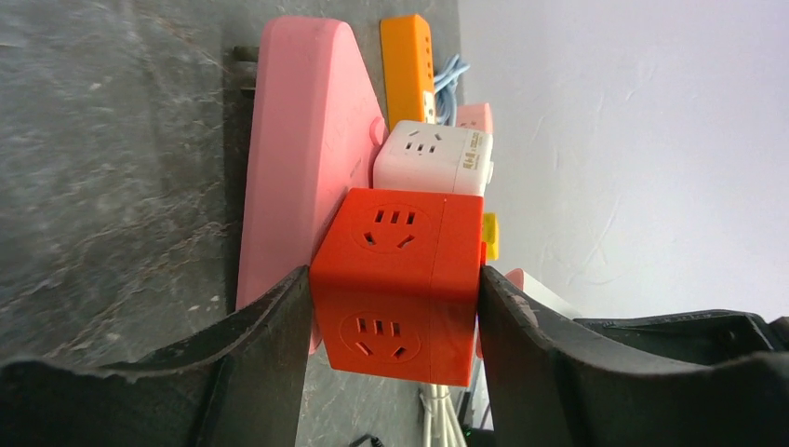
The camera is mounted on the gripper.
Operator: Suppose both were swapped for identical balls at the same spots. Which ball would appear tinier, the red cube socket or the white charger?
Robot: The white charger
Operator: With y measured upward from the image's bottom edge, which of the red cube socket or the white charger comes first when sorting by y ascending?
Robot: The red cube socket
